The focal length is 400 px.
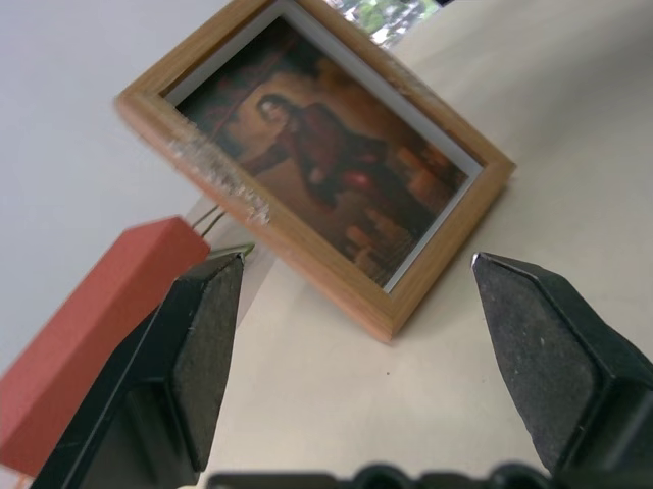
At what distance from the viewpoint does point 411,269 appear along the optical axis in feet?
0.628

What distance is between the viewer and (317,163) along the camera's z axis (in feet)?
0.642

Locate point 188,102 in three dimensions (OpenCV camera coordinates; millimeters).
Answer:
(-65, -68, 188)

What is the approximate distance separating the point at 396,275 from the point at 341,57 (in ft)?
0.387

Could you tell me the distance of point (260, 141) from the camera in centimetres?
19.1

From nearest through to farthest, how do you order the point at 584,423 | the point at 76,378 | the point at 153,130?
1. the point at 584,423
2. the point at 153,130
3. the point at 76,378

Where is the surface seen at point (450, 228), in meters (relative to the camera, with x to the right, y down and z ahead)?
(0.062, -0.009, 0.200)

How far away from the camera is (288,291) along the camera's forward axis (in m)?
0.273

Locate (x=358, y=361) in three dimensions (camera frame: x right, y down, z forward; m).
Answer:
(0.015, 0.054, 0.189)

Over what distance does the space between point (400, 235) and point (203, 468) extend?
0.476 feet

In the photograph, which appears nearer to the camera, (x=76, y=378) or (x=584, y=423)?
(x=584, y=423)

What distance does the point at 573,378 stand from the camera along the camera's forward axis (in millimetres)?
66

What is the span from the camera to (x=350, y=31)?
0.208 m

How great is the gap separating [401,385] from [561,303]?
10.4 centimetres

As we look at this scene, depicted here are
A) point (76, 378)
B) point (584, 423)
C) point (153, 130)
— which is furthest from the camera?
point (76, 378)

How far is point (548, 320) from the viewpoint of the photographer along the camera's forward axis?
0.073 metres

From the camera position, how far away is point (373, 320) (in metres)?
0.182

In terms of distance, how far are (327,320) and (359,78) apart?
0.132 metres

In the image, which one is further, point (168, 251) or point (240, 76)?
point (168, 251)

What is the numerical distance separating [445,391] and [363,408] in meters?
0.037

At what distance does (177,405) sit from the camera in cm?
6.2

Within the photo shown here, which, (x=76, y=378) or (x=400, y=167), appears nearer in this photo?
(x=400, y=167)

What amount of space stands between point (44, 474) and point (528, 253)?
17.3 cm
